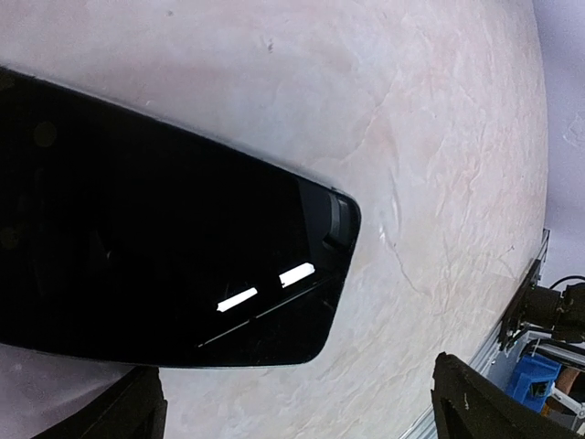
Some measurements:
[request] Between the surface at (93,404) and the surface at (281,340), which is nearer the lens?
[reply] The surface at (93,404)
[request] Is the surface at (491,20) nearer to the point the photo was taken from than the surface at (347,270)?
[reply] No
[request] What distance is the surface at (37,209) from the camera at?
[reply] 6.2 cm
[request] How far off is the surface at (243,329) from whoever took this picture?
[reply] 10.5 cm
[request] How far do you reckon the surface at (347,270) is from the surface at (243,329)?
[reply] 5.3 cm
